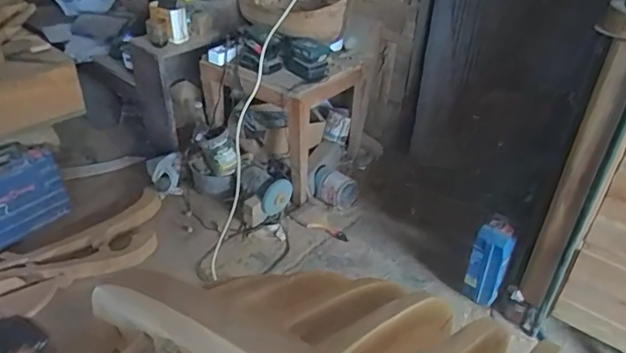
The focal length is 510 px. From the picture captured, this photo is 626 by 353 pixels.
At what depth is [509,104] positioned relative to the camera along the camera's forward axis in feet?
5.153

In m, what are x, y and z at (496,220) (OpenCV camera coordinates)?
(0.482, 0.116, 1.337)

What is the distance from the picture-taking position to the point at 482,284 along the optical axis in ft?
4.424

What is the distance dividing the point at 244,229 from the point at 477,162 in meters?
0.791

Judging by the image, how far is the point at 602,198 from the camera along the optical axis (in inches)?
42.56

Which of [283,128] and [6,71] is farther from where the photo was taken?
[283,128]

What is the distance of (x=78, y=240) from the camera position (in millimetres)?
1523

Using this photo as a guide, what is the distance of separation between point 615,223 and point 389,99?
2.982 ft

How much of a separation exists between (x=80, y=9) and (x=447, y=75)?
5.217 ft

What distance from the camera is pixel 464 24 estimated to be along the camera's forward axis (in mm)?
1563

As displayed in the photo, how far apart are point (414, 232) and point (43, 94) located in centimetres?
119.4

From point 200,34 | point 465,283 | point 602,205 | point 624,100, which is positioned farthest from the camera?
point 200,34

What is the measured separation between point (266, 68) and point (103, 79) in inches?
31.83

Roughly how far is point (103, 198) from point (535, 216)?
138.3cm

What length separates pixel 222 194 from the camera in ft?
5.503

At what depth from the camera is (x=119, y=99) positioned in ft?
6.670

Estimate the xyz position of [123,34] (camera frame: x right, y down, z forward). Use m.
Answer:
(-0.648, -0.484, 1.754)

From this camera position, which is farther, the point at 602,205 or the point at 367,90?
the point at 367,90

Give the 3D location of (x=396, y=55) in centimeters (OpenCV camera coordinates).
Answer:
(28.8, -41.2, 175.0)

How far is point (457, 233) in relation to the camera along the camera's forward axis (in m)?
1.648

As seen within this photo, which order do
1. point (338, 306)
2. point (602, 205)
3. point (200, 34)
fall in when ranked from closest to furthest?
point (338, 306)
point (602, 205)
point (200, 34)

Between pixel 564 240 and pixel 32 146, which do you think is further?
pixel 32 146

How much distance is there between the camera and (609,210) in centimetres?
107.7
